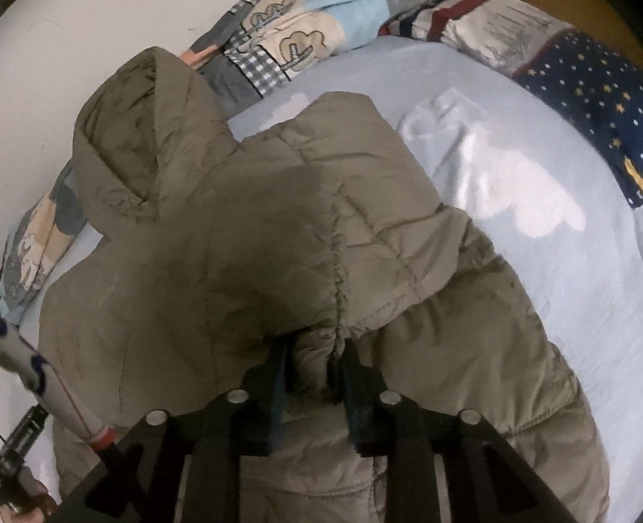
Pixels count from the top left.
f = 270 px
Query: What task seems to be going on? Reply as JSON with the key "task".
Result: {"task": "folding or arranging a jacket on a bed"}
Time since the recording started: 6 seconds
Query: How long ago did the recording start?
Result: The recording started 6 seconds ago.
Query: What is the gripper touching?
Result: A brownish-green padded jacket
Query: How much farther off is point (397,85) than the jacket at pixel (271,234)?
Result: 161 mm
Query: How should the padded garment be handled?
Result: Grip the fabric gently and lift it slowly so it doesn't snag or tear.
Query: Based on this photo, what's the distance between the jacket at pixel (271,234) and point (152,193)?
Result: 302 mm
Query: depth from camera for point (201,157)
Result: 289 mm
